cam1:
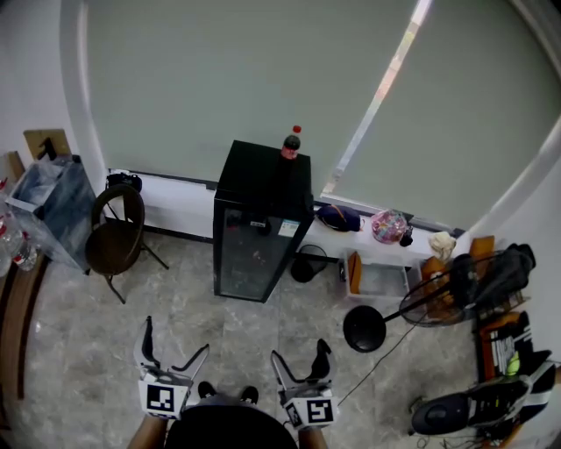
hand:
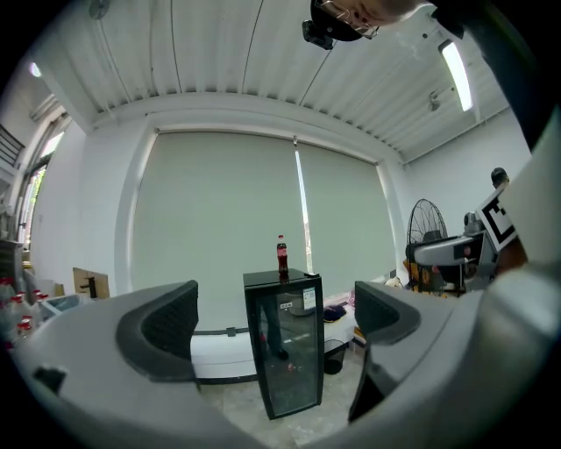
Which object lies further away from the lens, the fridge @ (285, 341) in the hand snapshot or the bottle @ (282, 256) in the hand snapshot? The bottle.
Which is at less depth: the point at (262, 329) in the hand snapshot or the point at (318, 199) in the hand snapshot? The point at (262, 329) in the hand snapshot.
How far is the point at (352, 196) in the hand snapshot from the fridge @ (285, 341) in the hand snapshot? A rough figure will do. About 1.8 m.
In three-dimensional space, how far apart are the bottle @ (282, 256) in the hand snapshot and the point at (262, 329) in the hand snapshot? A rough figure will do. About 0.4 m.
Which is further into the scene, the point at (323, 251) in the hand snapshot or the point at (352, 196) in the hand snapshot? The point at (352, 196) in the hand snapshot.
